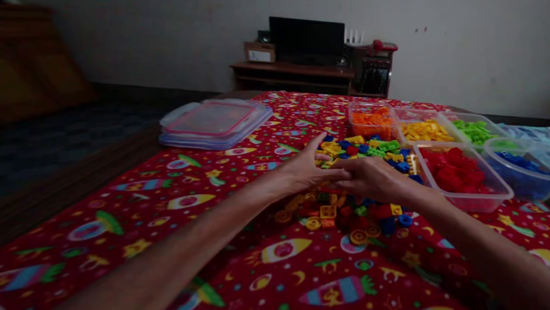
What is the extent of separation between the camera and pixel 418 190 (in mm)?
228

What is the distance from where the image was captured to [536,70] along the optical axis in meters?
1.198

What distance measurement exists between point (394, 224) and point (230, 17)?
2.109 m

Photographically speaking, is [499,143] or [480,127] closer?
[499,143]

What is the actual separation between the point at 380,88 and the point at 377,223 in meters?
1.432

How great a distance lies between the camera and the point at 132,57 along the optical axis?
6.769 feet

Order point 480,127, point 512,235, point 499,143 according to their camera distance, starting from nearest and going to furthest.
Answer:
point 512,235 < point 499,143 < point 480,127

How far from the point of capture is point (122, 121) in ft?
7.518

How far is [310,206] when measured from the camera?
0.361 metres

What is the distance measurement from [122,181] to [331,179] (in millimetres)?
341

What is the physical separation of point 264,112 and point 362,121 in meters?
0.257

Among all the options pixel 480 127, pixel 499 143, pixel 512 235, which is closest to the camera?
pixel 512 235

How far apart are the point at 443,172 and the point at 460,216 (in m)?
0.151

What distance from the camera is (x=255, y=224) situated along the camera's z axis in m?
0.354

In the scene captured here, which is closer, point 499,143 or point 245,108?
point 499,143

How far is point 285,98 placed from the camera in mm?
788

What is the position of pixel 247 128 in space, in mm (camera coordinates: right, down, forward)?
(-55, -78, 556)

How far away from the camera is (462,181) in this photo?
30.8cm

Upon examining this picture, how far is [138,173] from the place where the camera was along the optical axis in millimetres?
494

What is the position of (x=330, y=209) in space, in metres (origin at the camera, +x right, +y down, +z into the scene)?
(0.076, 0.102, 0.332)

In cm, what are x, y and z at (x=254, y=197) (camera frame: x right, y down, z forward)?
(-1.7, 5.6, 26.7)

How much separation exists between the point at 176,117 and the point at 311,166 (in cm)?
38.9

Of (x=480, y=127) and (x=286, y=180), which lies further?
(x=480, y=127)
